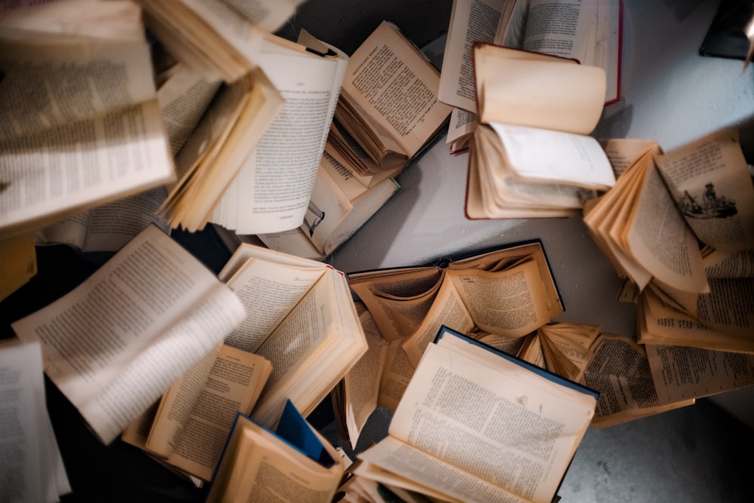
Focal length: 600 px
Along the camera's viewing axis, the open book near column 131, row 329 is 66.4 cm out.
